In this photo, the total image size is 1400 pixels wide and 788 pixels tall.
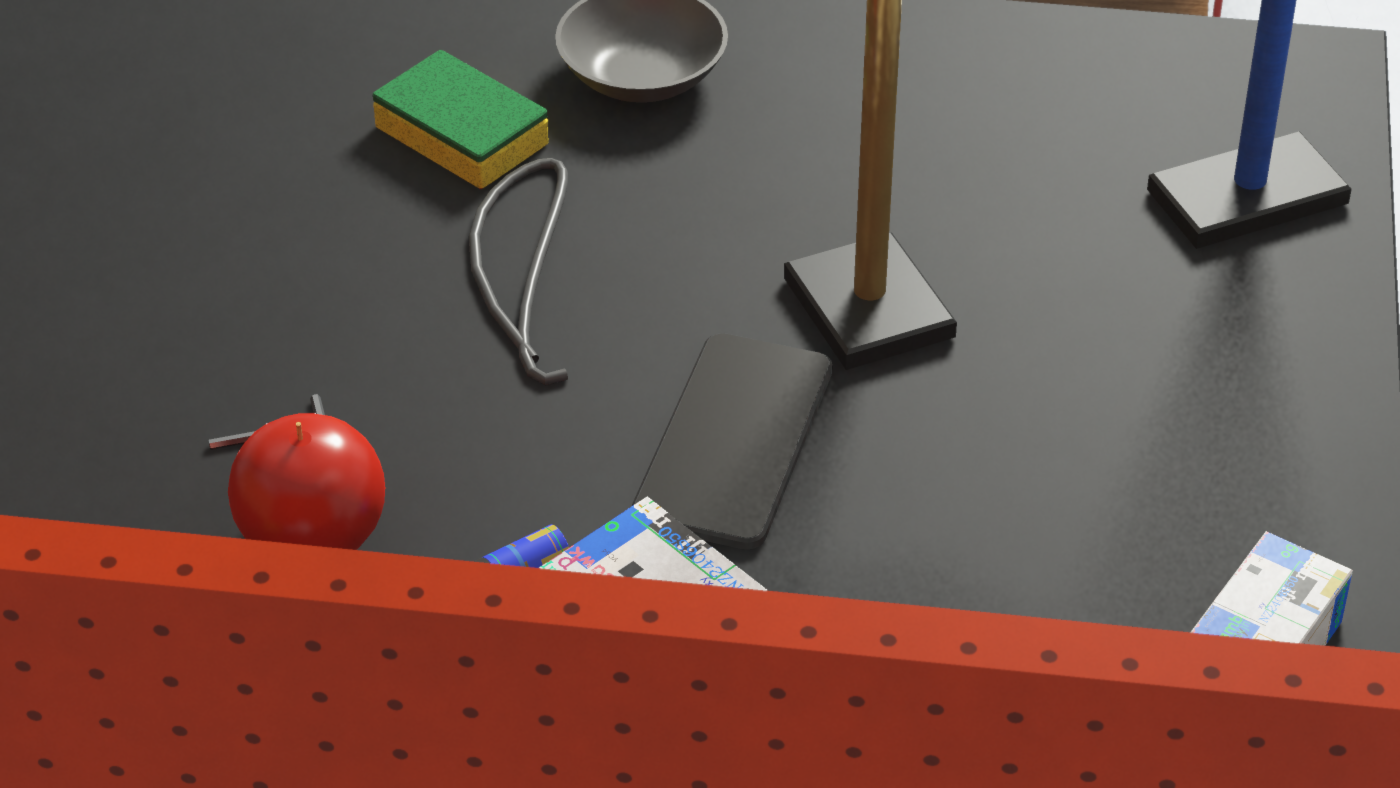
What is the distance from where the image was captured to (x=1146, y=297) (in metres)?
1.682

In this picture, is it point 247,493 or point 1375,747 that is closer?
point 1375,747

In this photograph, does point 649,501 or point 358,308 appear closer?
point 649,501

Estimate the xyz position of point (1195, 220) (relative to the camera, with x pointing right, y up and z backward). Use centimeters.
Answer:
(27.7, 9.7, -170.6)

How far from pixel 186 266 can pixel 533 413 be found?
23.0 centimetres

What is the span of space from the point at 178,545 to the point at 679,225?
89.7cm

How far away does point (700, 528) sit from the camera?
1544 mm

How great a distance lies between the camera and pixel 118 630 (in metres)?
0.855

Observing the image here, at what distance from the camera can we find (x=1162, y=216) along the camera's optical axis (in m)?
1.732

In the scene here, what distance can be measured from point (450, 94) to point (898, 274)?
292 mm

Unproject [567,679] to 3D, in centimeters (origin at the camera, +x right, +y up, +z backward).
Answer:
(-3.7, -7.9, -84.4)

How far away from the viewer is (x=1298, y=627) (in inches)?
57.23

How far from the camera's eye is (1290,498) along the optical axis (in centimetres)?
157.0

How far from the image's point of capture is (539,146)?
1.771m

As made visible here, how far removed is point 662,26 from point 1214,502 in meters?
0.484

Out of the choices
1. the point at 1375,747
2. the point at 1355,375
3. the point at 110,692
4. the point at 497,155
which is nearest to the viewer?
the point at 1375,747

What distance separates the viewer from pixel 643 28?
1844 mm
